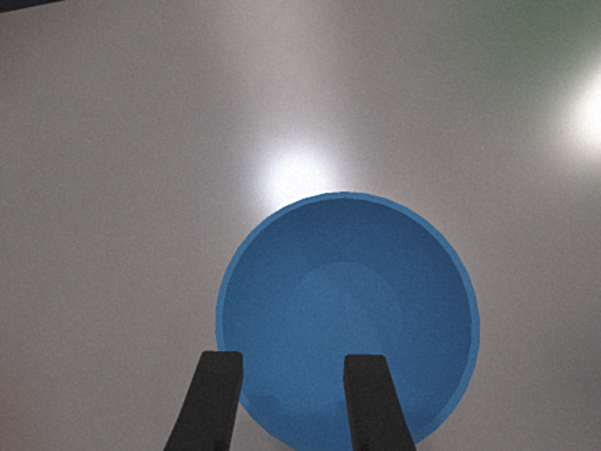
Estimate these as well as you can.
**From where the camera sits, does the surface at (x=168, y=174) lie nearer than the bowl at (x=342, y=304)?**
no

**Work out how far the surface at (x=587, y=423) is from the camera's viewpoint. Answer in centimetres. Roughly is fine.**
Around 17 cm.

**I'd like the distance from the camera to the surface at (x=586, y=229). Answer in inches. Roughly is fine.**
Approximately 7 in.

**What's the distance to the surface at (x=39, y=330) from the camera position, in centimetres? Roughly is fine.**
Estimated at 20 cm.

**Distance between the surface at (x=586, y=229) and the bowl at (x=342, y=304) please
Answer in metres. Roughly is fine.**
I get 0.12 m.

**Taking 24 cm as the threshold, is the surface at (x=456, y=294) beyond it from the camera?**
no

